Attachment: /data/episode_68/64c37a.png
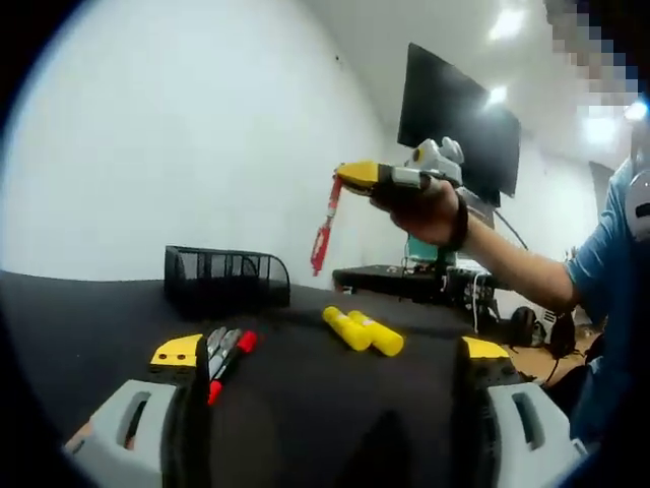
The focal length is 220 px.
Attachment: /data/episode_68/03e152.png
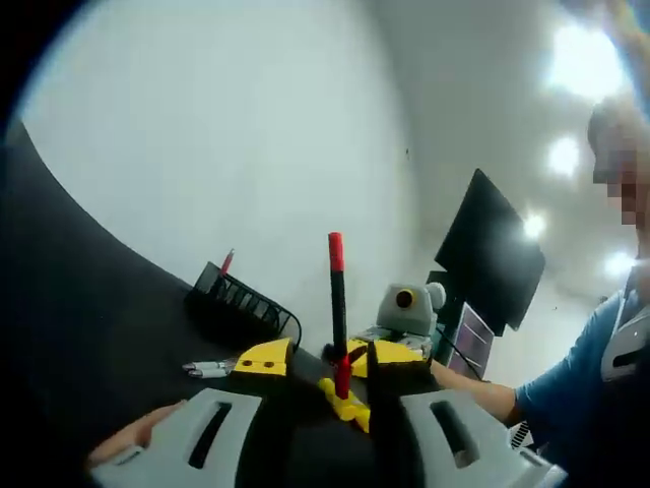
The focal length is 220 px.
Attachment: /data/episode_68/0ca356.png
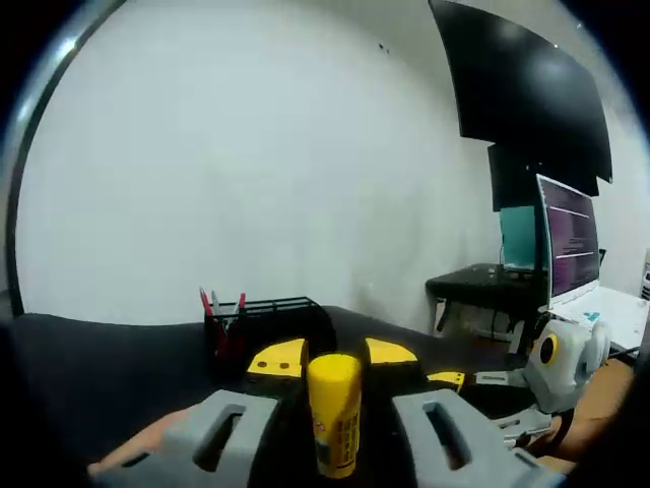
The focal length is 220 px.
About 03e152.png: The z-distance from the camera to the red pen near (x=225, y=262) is 346 mm.
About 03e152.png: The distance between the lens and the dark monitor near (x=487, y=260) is 574 mm.
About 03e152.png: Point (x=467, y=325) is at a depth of 525 mm.
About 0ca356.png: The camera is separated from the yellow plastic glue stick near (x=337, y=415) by 87 mm.
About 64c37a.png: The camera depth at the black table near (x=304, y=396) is 142 mm.
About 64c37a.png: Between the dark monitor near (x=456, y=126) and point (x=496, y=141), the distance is 223 mm.
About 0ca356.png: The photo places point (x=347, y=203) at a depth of 784 mm.
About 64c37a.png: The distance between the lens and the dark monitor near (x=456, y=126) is 496 mm.
